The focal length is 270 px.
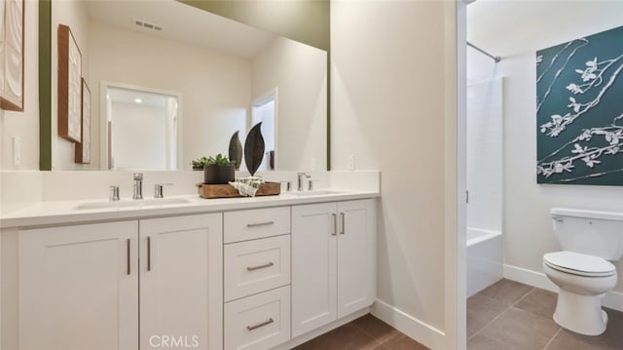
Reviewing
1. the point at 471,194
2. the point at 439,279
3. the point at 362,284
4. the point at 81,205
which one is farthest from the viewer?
the point at 471,194

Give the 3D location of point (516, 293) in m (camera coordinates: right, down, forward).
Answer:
(1.70, 0.99, 2.24)

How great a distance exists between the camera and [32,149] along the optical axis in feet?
3.95

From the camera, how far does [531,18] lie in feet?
7.82

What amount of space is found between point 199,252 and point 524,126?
2850 mm

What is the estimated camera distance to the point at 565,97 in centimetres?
221

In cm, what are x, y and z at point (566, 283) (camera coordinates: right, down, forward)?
(165, 70, 175)

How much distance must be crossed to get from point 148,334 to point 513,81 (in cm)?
329

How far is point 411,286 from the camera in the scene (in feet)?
5.53

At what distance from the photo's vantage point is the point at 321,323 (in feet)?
5.24

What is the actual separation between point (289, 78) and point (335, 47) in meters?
0.48

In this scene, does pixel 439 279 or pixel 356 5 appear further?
pixel 356 5

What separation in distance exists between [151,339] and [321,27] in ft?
7.78

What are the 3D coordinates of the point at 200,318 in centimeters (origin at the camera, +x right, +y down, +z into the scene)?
(-50, 64, 120)

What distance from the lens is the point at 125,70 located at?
1.52 metres

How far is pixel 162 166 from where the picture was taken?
63.9 inches

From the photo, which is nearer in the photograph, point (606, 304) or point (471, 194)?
point (606, 304)

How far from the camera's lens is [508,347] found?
1562mm

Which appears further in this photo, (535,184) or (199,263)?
(535,184)

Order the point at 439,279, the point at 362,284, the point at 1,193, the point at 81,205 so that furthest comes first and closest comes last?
the point at 362,284
the point at 439,279
the point at 81,205
the point at 1,193

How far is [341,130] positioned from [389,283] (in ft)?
3.92

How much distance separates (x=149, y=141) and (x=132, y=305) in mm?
918

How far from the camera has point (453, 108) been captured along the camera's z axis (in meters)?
1.46
